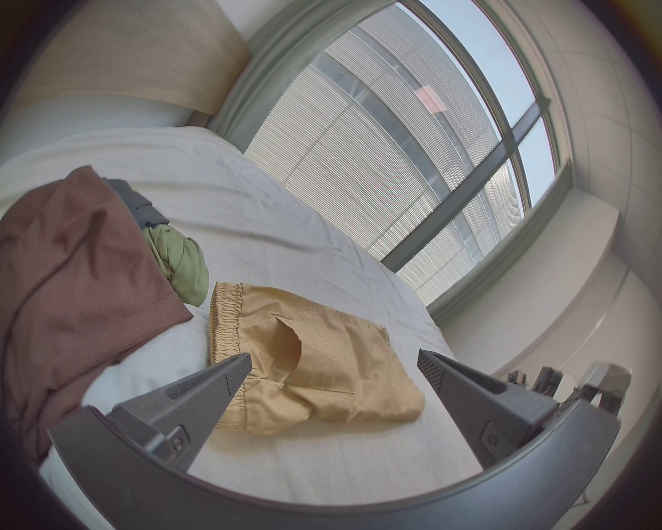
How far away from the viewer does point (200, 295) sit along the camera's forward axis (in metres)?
0.192

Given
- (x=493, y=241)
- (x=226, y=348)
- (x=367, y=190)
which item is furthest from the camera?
(x=493, y=241)

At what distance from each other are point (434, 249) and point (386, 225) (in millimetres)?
511

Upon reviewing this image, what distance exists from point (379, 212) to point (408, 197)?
0.823 ft

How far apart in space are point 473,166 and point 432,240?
2.419 feet

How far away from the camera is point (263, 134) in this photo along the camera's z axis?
34.02 inches

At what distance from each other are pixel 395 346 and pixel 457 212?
122.7cm

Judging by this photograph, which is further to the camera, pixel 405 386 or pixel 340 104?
pixel 340 104

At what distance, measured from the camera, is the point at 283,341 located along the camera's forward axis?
0.199 m

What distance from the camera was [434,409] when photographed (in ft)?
1.220

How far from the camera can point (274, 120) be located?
83.3 centimetres

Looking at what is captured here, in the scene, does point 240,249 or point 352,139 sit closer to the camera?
point 240,249

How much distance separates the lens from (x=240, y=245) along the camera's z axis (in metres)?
0.342

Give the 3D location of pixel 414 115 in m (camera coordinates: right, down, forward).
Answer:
(0.553, -0.997, 0.901)

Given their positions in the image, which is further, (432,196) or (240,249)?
(432,196)

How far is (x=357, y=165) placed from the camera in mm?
1048

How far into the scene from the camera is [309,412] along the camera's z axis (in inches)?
6.31

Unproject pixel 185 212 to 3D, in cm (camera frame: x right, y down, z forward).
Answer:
(-27.9, -10.1, 27.5)

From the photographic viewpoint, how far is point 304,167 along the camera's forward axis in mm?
1010

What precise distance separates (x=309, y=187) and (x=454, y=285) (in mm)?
1611

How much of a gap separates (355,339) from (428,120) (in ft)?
4.673

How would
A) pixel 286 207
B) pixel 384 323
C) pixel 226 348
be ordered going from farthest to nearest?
pixel 286 207
pixel 384 323
pixel 226 348

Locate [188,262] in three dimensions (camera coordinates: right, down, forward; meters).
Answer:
(-0.177, -0.005, 0.184)
